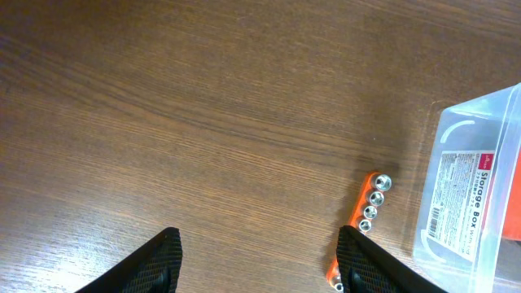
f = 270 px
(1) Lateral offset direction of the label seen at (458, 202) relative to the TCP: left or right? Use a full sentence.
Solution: To line up with the label seen at (458, 202), the gripper must shift right.
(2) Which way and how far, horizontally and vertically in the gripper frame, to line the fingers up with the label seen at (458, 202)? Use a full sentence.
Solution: To center the label seen at (458, 202) on the tool axis, the gripper moves 17.4cm right and 7.2cm down.
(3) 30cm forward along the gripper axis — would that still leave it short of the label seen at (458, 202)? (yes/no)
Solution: No
